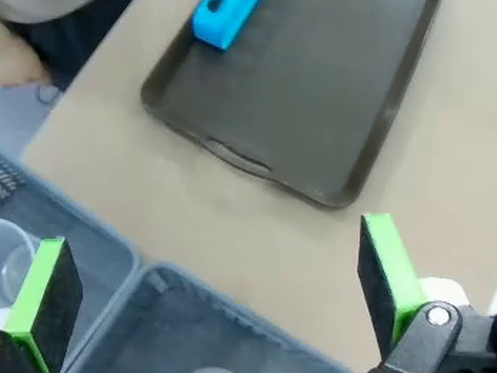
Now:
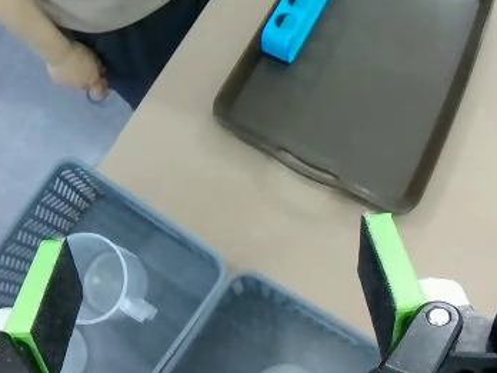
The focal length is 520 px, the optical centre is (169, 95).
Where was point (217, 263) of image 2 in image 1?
[131, 255]
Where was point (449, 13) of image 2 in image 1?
[395, 2]
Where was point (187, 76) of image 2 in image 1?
[116, 63]
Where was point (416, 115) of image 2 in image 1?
[357, 105]
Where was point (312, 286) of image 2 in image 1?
[241, 285]
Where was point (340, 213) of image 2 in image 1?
[274, 206]
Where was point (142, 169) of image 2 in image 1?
[65, 158]
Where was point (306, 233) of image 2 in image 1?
[236, 228]
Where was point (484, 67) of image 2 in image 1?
[433, 58]
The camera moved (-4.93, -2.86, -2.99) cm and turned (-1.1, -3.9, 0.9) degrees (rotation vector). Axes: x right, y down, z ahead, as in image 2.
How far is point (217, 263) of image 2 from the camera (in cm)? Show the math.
In image 1: (131, 255)
Lens distortion: too large to triangulate
Depth by eye ≈ 49.6 cm
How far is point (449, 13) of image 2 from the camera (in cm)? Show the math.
In image 1: (395, 2)
Lens distortion: too large to triangulate
Depth by eye ≈ 67.7 cm
